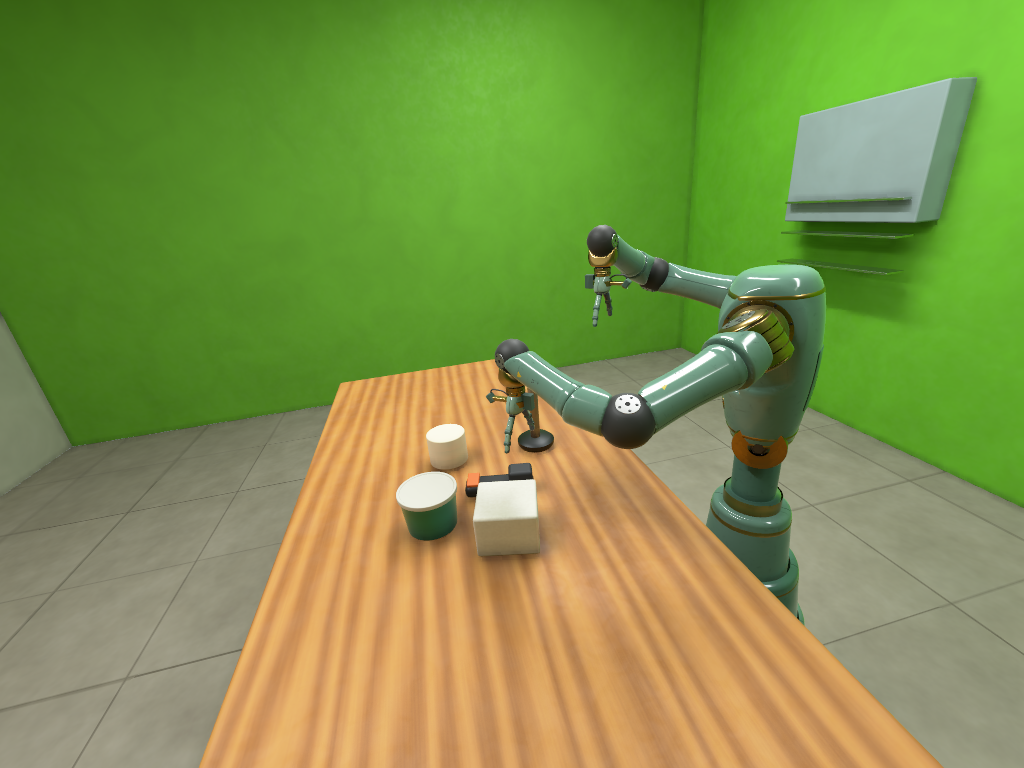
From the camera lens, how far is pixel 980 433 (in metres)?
2.12

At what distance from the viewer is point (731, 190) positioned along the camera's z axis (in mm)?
3450

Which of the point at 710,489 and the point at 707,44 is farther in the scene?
the point at 707,44

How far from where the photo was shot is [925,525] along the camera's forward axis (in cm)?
196.4

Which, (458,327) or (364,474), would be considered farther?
(458,327)

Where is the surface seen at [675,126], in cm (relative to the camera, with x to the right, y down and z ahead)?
(139.2, -219.2, 369.0)

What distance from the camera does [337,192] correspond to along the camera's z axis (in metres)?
3.29

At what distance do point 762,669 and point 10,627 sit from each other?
2.87 m

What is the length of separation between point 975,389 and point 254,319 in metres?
4.55

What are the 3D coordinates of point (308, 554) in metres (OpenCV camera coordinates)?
(-0.409, 0.343, 0.872)

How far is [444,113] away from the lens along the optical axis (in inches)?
128.57

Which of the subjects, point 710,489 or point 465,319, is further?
point 465,319

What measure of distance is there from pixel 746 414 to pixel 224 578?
2.30 meters

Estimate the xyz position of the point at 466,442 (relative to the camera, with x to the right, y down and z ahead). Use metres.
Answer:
(-0.130, 0.167, 1.240)

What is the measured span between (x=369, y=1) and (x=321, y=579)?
369.3 cm

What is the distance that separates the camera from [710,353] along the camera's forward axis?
689mm

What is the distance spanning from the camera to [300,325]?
11.663 ft

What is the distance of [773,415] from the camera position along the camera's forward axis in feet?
2.75

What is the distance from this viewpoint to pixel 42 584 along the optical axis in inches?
81.90

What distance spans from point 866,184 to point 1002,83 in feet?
1.80

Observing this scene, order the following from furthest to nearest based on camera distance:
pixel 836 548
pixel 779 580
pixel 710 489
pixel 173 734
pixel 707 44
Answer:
pixel 707 44 > pixel 710 489 > pixel 836 548 > pixel 173 734 > pixel 779 580

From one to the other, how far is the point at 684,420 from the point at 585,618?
2607 mm

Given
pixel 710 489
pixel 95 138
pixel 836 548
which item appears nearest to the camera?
pixel 836 548
